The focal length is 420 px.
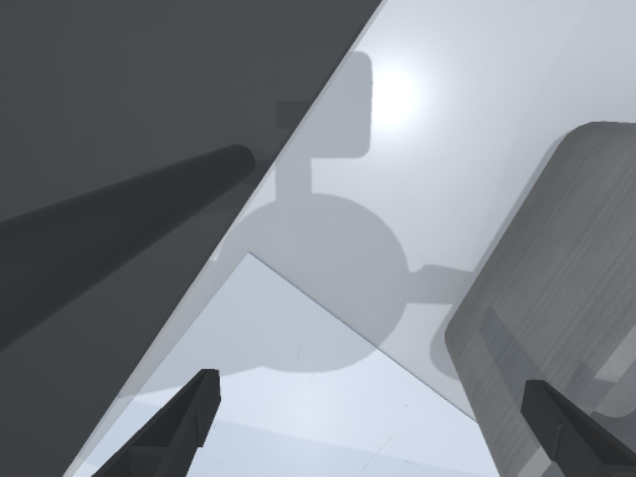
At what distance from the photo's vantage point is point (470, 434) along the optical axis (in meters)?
0.219

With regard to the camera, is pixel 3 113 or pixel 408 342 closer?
pixel 408 342

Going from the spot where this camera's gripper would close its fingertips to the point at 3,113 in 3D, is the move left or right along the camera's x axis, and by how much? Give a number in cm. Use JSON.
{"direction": "left", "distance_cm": 81.1}

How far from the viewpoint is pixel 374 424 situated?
221mm

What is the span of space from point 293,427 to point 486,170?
162 mm

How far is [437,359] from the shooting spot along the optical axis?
20.9 cm

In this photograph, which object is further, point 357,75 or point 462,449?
point 462,449

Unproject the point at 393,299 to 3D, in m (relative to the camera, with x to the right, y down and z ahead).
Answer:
(0.036, 0.029, 0.201)

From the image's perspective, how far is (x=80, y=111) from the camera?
1054mm

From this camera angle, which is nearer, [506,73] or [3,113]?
[506,73]

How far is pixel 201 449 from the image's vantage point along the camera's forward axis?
0.234 m

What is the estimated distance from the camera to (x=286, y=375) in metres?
0.216

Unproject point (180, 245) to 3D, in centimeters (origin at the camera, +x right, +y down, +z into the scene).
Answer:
(-37.2, 1.9, 114.4)

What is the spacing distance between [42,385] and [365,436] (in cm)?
144.7

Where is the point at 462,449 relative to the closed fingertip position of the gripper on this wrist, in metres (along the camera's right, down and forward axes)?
(0.063, 0.073, 0.117)

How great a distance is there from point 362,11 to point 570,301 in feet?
3.196

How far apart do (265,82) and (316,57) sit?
133 millimetres

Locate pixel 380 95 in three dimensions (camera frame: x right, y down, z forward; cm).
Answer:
(2.6, -5.9, 17.4)

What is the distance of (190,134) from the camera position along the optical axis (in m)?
1.054

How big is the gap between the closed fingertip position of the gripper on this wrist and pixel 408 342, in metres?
0.107

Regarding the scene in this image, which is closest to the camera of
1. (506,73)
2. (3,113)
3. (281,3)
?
(506,73)

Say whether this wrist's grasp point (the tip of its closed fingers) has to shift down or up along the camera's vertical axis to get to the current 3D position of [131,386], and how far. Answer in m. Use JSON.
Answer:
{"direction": "down", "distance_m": 0.042}

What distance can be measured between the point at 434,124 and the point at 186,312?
0.146 meters

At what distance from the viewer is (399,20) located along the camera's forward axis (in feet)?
0.543

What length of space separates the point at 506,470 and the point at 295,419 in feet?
0.401

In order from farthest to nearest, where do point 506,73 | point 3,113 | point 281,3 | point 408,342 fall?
point 3,113, point 281,3, point 408,342, point 506,73

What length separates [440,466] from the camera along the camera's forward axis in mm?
227
